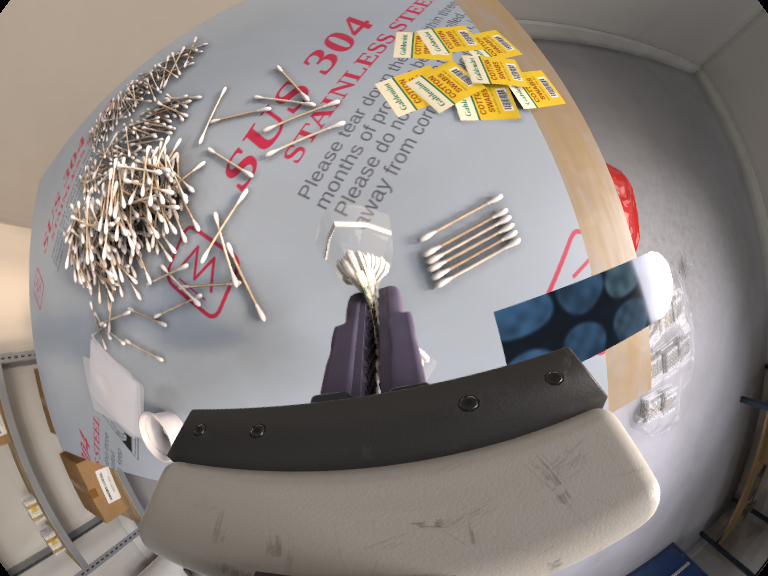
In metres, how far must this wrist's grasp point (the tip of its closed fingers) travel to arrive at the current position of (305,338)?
0.081

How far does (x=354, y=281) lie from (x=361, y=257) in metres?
0.012

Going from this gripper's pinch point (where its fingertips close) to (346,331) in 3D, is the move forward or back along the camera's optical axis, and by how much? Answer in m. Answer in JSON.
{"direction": "back", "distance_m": 0.037}

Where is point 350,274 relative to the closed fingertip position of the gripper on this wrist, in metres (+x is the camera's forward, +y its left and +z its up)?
(-0.019, 0.012, 0.016)

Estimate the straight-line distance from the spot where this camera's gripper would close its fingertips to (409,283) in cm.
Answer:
5.3

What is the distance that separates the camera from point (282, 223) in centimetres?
20.9

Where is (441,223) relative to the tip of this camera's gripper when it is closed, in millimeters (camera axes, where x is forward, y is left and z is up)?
(47, -45, 56)

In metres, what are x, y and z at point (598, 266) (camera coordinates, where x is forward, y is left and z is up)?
(0.187, -0.176, 0.018)

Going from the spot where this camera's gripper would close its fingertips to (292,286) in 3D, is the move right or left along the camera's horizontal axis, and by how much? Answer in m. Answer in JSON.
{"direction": "left", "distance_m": 0.065}

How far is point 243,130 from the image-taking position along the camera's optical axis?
217mm

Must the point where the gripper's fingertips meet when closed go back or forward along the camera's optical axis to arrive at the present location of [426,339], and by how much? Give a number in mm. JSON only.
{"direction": "forward", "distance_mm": 45}

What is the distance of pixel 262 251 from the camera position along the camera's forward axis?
0.210 meters

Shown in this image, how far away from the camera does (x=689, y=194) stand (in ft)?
2.158

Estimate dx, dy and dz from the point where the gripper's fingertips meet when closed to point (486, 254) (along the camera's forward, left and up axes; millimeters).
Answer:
(43, -78, 34)

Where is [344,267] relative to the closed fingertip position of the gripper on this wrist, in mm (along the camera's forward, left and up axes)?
(-19, 15, 19)

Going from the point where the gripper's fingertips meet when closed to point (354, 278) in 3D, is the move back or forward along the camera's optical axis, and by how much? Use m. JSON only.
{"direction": "back", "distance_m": 0.018}

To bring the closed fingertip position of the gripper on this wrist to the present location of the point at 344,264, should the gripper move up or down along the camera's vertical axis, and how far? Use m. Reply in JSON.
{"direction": "up", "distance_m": 0.021}

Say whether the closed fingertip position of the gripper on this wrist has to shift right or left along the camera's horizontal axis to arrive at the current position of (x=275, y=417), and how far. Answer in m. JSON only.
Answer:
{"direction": "left", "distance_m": 0.024}

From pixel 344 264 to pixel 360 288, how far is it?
14 mm
